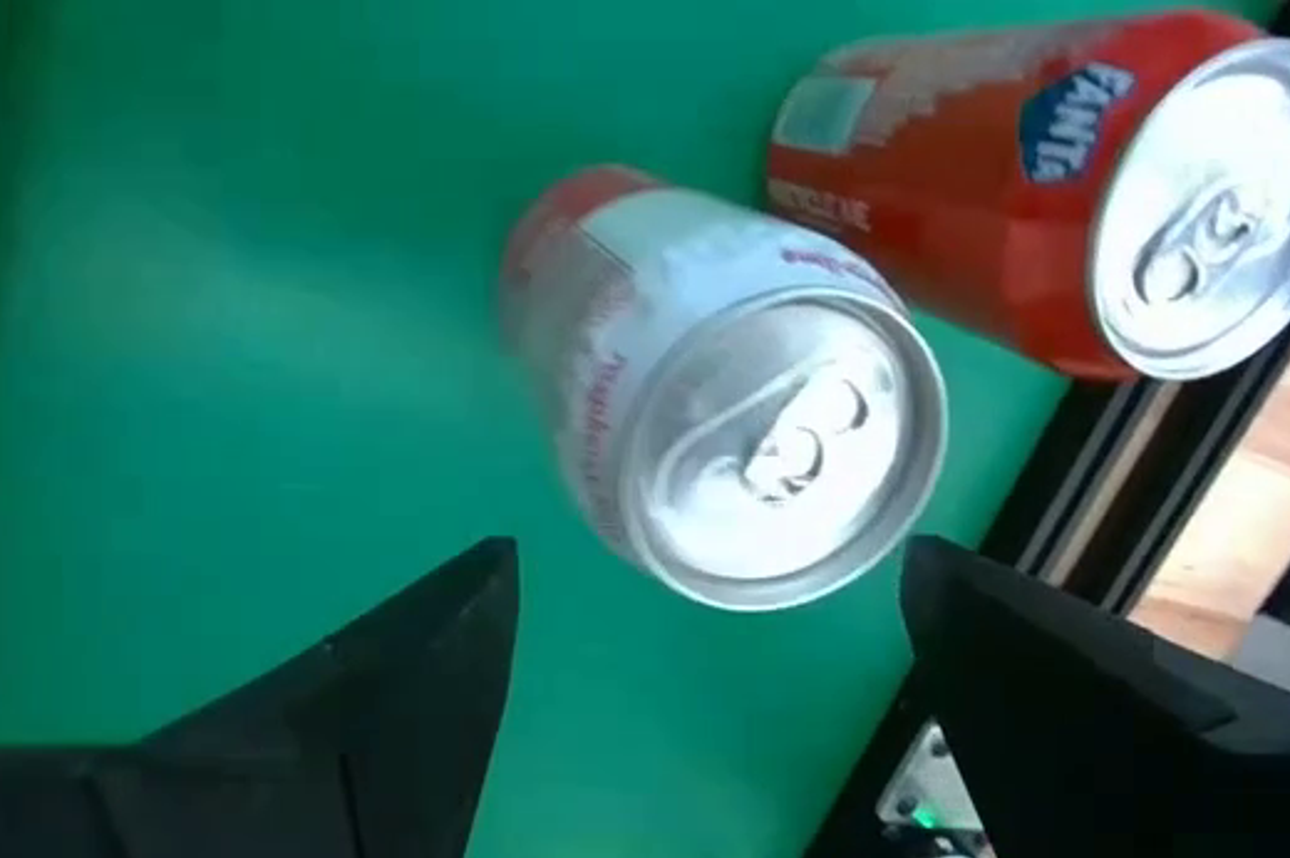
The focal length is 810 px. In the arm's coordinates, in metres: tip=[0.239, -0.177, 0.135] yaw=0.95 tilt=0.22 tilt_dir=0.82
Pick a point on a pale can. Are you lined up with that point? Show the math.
Pale can: pixel (730, 425)
Where the gripper would land: (698, 527)
Error right in the picture ≈ 0.005 m
Error up in the picture ≈ 0.017 m
Picture right, in the arm's axes = (cos(yaw), sin(yaw)) = (cos(0.95), sin(0.95)) = (0.582, 0.813)
Picture up, in the arm's axes = (-sin(yaw), cos(yaw)) = (-0.813, 0.582)
Move = error right × picture right + error up × picture up = 0.005 × (0.582, 0.813) + 0.017 × (-0.813, 0.582) = (-0.011, 0.014) m
New position = tip + move = (0.239, -0.177) + (-0.011, 0.014) = (0.228, -0.163) m
Distance to move = √((-0.011)² + 0.014²) = 0.018 m
Lined up (within 0.02 m)? 0.018 < 0.02, so yes
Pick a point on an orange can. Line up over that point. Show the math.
Orange can: pixel (1105, 202)
Where the gripper would land: (698, 527)
Error right in the picture ≈ 0.069 m
Error up in the picture ≈ 0.047 m
Picture right, in the arm's axes = (cos(yaw), sin(yaw)) = (cos(0.95), sin(0.95)) = (0.582, 0.813)
Picture up, in the arm's axes = (-sin(yaw), cos(yaw)) = (-0.813, 0.582)
Move = error right × picture right + error up × picture up = 0.069 × (0.582, 0.813) + 0.047 × (-0.813, 0.582) = (0.002, 0.083) m
New position = tip + move = (0.239, -0.177) + (0.002, 0.083) = (0.241, -0.094) m
Distance to move = √(0.002² + 0.083²) = 0.083 m
Lined up before moving (within 0.02 m)? 0.083 ≥ 0.02, so no
